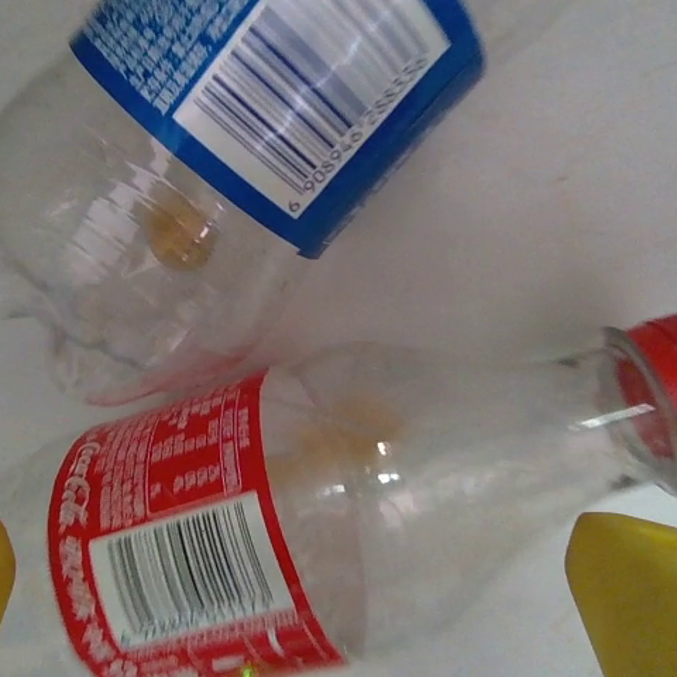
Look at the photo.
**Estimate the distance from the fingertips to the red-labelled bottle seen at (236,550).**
It measures 0.9 centimetres.

